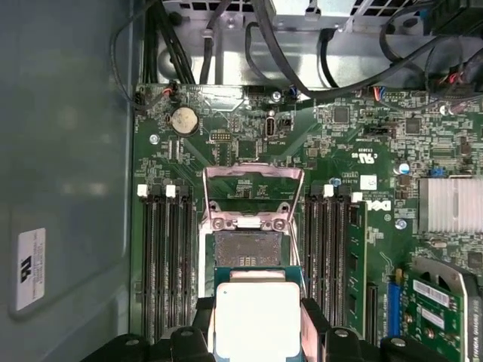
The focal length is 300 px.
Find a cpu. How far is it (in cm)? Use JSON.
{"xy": [256, 317], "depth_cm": 14.7}
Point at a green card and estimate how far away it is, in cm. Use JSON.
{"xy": [441, 317], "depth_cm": 17.9}
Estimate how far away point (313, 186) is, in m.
0.226
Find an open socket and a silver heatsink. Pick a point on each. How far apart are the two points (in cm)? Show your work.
Open socket: at (245, 247), depth ≈ 23.0 cm
Silver heatsink: at (452, 206), depth ≈ 22.3 cm
Difference in the image plane ≈ 15.9 cm
Depth difference = 23.0 - 22.3 = 0.7 cm
Straight-line distance = √(difference in the image plane² + depth difference²) = √(15.9² + 0.7²) = 15.9 cm
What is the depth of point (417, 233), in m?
0.236
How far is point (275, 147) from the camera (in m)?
0.235
